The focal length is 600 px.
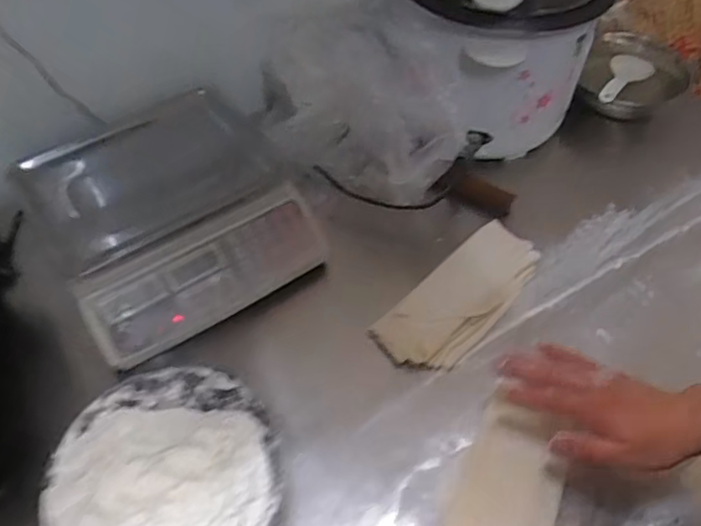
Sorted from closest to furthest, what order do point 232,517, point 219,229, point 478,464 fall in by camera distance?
point 232,517 < point 478,464 < point 219,229

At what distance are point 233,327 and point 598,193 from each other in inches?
24.84

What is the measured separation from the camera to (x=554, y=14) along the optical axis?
667 millimetres

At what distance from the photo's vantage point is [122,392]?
1.817 feet

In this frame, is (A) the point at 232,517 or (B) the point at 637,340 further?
(B) the point at 637,340

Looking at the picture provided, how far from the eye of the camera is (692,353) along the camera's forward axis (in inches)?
26.14

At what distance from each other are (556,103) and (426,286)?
1.089ft

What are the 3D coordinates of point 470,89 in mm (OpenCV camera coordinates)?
(143, -208, 716)

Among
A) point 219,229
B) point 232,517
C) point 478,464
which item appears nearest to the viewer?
point 232,517

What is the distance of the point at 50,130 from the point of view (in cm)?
72.6

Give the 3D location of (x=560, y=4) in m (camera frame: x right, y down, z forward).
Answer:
(0.234, -0.288, 0.668)

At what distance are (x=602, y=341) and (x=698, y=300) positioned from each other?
5.69 inches

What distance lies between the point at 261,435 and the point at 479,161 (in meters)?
0.495

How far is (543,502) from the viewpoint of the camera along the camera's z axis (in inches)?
21.66

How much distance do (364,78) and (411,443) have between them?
430 mm

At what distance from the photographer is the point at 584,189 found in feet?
3.112

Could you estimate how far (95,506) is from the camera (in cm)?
50.3

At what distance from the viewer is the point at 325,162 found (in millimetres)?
801

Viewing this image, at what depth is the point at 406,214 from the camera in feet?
2.540

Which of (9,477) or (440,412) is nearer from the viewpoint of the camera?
(9,477)

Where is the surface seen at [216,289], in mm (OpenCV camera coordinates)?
(-149, 29, 665)

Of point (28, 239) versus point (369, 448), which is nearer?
point (369, 448)

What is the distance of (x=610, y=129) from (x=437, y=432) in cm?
55.0
